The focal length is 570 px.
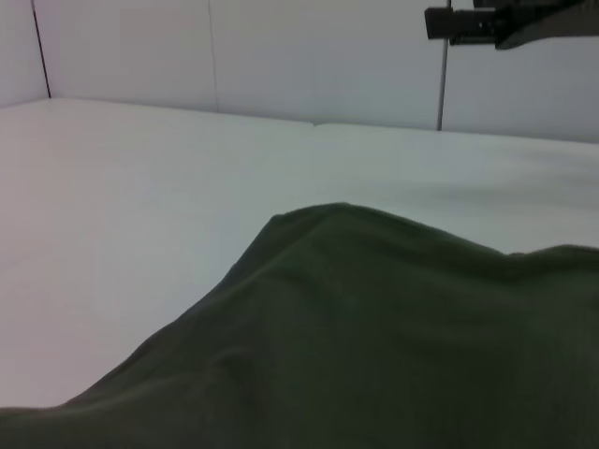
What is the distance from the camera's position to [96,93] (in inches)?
41.56

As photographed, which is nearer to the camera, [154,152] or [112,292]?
[112,292]

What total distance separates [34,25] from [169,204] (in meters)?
0.690

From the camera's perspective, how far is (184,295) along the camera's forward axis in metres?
0.385

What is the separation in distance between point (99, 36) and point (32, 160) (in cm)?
39.2

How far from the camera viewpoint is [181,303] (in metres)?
0.374

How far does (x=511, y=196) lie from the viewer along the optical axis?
1.790 ft

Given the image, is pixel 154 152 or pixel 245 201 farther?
pixel 154 152

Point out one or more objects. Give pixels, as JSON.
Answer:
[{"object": "shirt", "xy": [374, 337]}]

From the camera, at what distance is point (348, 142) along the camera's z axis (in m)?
0.754

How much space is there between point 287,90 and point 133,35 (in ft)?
0.985

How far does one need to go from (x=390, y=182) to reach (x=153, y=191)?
247 mm

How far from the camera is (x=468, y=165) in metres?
0.644

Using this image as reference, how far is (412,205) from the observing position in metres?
0.533

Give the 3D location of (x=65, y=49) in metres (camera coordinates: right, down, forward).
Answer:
(-0.412, -0.326, 1.044)

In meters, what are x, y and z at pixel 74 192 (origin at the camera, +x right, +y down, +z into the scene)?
(-0.226, -0.037, 0.593)

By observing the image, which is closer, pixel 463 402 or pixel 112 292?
pixel 463 402

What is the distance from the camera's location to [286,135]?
0.803m
